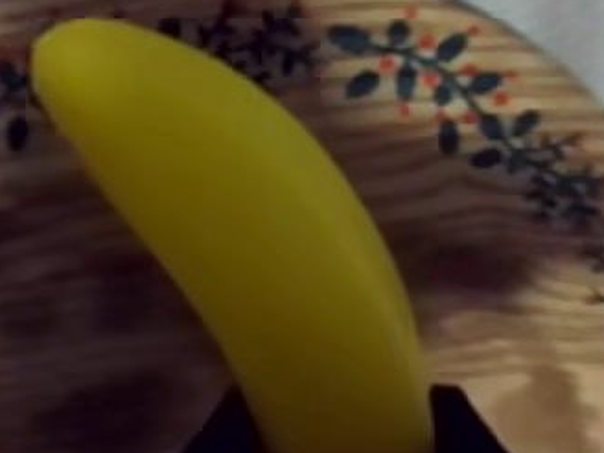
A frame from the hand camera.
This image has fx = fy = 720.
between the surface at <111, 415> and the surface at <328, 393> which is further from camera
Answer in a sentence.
I'd go with the surface at <111, 415>.
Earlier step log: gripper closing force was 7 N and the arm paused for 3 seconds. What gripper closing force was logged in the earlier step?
The logged gripper closing force was 7 N.
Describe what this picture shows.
A yellow banana is seen close up over a wood-grained surface decorated with dark leafy sprigs and orange-red dots, with dark gripper parts at the bottom edge.
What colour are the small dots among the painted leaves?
The small dots are orange-red.
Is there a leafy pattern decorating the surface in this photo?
Yes, there is.
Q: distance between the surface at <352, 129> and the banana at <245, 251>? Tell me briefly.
approx 0.06m
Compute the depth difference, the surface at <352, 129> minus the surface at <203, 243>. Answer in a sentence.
I'd say 0.05m.
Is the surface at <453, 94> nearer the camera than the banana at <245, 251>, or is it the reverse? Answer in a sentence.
The banana at <245, 251> sits closer.
